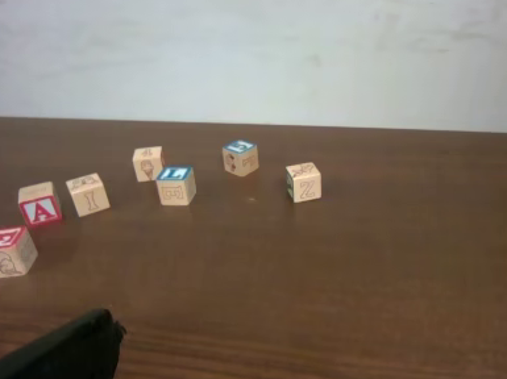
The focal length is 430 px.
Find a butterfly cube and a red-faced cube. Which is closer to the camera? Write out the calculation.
Butterfly cube: pixel (241, 150), depth ~ 49.2 cm
Red-faced cube: pixel (4, 250), depth ~ 34.4 cm
Compare the depths: 34.4 < 49.2
Closer: red-faced cube
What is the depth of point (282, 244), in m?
0.39
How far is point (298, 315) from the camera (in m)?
0.32
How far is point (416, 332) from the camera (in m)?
0.30
